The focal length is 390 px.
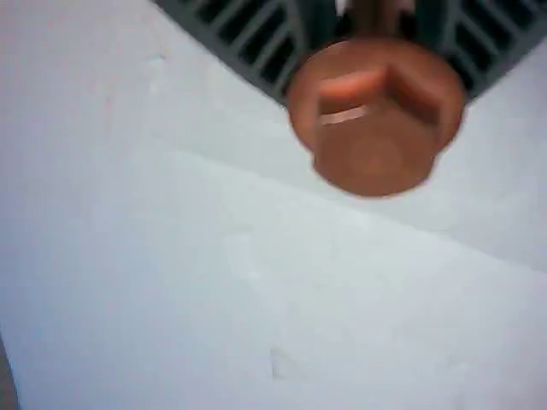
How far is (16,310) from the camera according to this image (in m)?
0.221

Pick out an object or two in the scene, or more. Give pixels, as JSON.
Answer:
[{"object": "copper bolt", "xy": [375, 120]}]
